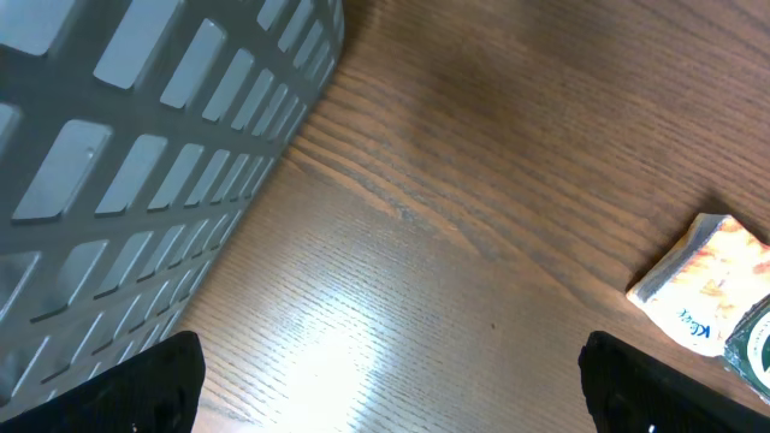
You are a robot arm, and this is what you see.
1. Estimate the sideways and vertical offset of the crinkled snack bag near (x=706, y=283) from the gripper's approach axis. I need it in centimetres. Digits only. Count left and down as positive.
[-19.2, 6.6]
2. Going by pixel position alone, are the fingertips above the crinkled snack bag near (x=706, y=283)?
no
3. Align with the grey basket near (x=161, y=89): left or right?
left
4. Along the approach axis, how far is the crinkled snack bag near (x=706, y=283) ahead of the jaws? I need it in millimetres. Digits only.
121
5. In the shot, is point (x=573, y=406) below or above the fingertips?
below
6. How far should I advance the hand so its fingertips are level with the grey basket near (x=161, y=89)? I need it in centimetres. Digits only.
4.9
